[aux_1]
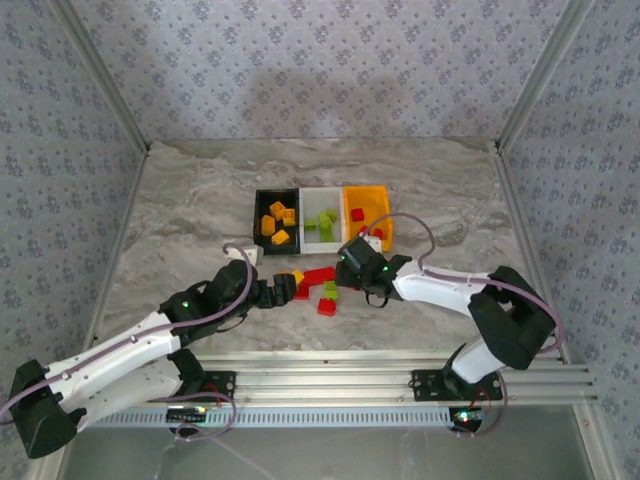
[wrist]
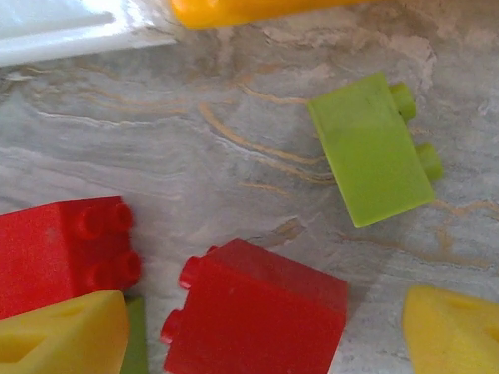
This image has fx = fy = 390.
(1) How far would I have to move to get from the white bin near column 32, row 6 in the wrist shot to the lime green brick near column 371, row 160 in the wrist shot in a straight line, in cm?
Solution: 9.7 centimetres
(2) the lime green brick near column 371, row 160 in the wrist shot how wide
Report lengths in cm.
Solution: 1.9 centimetres
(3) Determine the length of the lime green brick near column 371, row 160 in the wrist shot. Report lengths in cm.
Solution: 3.1 centimetres
